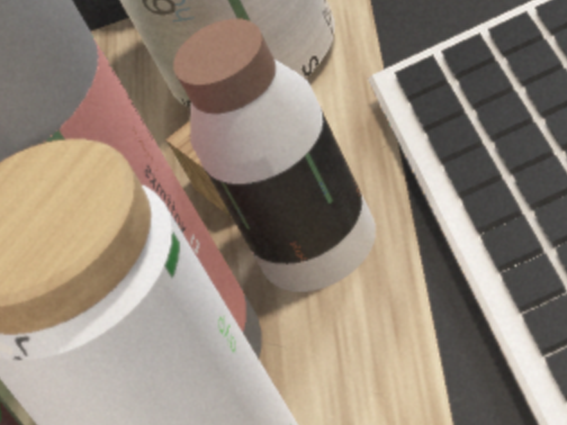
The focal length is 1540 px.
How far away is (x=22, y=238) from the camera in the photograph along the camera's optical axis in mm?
383

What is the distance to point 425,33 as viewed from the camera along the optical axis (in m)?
0.60

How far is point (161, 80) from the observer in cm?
64.5

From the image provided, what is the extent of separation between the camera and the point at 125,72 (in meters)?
0.66

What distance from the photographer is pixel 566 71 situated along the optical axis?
0.53 meters

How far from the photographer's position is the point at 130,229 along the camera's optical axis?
1.245 feet

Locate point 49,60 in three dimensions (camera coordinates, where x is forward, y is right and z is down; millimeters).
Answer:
(415, -63, -41)

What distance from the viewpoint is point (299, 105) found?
0.49 m

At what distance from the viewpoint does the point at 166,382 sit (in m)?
0.40
